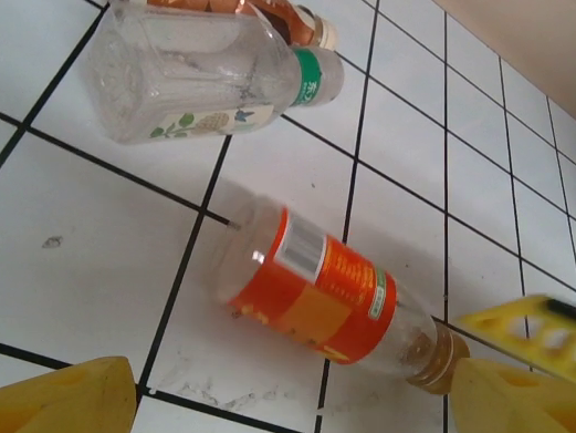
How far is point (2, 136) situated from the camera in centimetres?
21.0

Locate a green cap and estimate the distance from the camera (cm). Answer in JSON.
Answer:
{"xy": [309, 75], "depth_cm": 28.2}

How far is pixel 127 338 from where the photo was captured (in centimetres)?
20.5

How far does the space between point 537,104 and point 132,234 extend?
1.844 feet

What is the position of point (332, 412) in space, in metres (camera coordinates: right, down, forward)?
(0.025, 0.111, 0.247)

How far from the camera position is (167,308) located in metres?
0.221

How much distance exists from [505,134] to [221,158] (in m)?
0.367

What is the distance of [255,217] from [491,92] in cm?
41.9

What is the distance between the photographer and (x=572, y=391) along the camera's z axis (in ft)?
0.240

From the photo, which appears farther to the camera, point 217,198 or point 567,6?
point 567,6

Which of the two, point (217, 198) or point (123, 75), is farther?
point (217, 198)

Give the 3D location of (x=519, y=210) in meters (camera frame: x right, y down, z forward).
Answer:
(0.235, -0.006, 0.444)

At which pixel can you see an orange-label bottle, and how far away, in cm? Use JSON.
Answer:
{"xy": [316, 300], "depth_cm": 20.4}

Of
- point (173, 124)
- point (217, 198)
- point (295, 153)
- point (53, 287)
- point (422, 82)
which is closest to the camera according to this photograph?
point (53, 287)

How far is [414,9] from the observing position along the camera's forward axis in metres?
0.492

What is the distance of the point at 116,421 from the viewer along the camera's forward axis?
8.6 centimetres

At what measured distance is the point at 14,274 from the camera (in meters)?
0.191

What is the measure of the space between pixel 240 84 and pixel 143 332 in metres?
0.136

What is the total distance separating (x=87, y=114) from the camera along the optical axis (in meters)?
0.238
